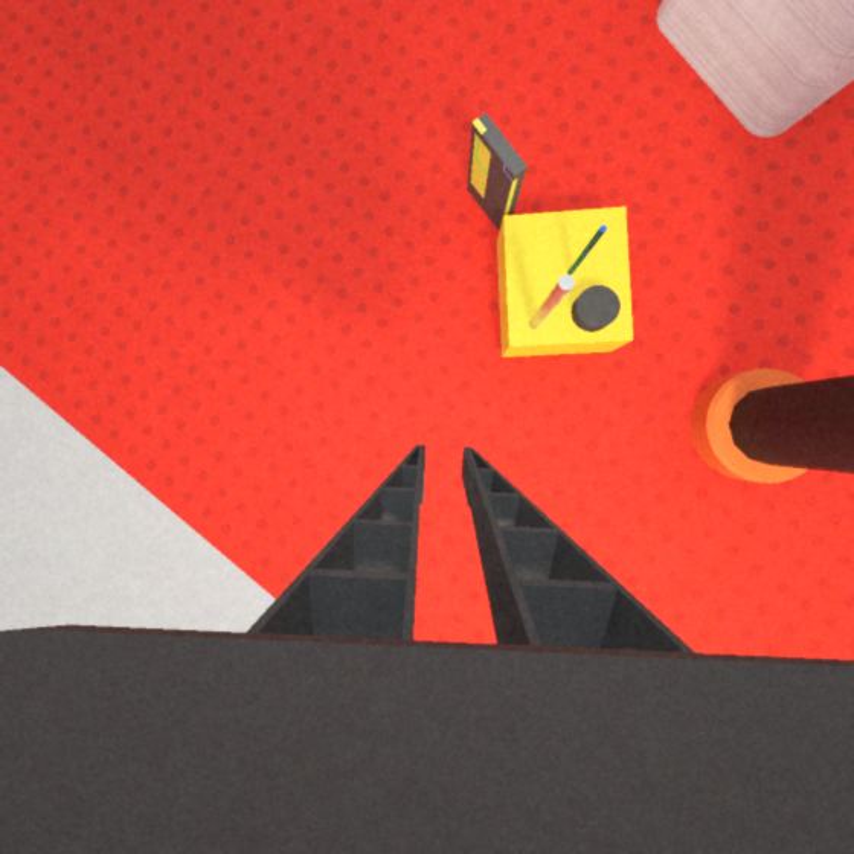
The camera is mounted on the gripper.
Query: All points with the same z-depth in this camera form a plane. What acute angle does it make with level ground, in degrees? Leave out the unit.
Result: 4
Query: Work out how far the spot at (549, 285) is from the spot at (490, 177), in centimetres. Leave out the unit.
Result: 10
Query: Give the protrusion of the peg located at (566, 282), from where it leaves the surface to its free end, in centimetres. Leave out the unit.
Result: 7
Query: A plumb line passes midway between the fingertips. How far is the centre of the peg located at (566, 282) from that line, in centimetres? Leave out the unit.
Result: 12
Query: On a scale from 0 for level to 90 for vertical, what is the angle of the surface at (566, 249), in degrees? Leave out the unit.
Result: 0
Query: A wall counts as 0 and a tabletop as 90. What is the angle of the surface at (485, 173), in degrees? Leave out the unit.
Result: 0
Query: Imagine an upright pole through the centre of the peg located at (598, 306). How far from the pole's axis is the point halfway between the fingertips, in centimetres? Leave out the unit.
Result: 15
